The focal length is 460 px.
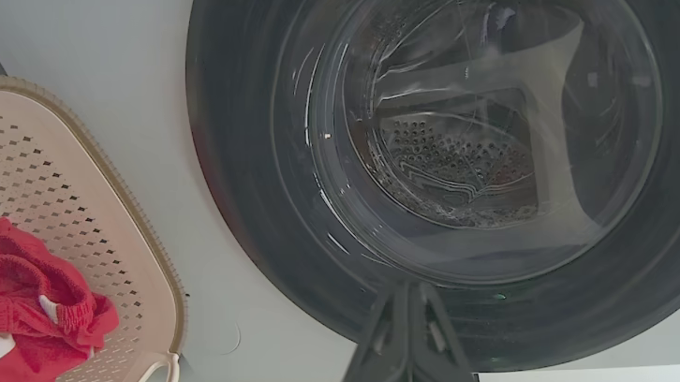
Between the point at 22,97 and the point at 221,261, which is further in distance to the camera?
the point at 221,261

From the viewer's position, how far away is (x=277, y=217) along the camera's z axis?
0.41 metres

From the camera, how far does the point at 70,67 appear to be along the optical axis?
0.42 meters

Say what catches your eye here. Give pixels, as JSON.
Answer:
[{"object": "steel drum", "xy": [457, 157]}]

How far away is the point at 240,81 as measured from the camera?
0.37 metres

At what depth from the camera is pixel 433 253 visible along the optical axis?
0.45 meters

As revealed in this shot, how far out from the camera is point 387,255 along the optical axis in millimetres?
437

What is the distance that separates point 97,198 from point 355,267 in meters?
0.23

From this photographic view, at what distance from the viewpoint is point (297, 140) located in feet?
1.33

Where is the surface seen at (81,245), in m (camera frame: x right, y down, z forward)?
(-0.228, 0.051, 0.439)

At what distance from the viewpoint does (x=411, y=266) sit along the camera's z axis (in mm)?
438

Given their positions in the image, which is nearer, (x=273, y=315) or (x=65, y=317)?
(x=65, y=317)

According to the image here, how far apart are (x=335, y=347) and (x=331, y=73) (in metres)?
0.31

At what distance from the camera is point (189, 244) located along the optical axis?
496 mm

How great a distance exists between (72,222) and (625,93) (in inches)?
18.85

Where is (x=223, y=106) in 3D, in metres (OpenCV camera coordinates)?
(-0.088, -0.064, 0.375)

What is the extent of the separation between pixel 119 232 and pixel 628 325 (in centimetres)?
45.7
